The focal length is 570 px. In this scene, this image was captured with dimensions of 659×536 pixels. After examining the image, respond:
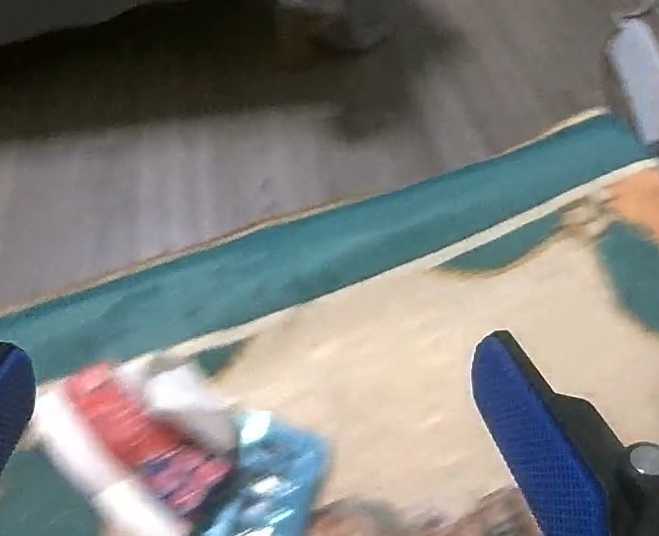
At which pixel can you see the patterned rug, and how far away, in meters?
(441, 318), 0.297 meters

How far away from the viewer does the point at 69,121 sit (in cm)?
69.4

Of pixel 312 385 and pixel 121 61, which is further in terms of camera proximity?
pixel 121 61

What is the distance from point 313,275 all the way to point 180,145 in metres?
0.437

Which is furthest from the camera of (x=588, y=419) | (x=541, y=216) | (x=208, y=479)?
(x=541, y=216)

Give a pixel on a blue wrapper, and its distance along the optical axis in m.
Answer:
(246, 530), 0.235 m

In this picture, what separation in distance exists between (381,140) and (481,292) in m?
0.413

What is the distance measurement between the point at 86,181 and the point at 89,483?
19.46 inches

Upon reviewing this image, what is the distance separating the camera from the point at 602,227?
32.2cm

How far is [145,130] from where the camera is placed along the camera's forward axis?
2.246ft

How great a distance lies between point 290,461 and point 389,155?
0.480 metres

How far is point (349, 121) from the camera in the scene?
27.48 inches

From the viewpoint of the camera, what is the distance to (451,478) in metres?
0.258

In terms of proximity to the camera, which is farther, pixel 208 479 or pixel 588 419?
pixel 208 479

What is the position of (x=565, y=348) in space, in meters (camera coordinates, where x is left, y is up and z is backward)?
(-0.128, -0.046, -0.289)

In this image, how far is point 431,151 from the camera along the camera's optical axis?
67.4 cm

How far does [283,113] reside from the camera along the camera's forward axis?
27.69 inches

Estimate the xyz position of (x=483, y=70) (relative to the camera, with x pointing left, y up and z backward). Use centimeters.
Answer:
(-22.6, 27.2, -75.7)

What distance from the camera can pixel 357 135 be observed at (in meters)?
0.685
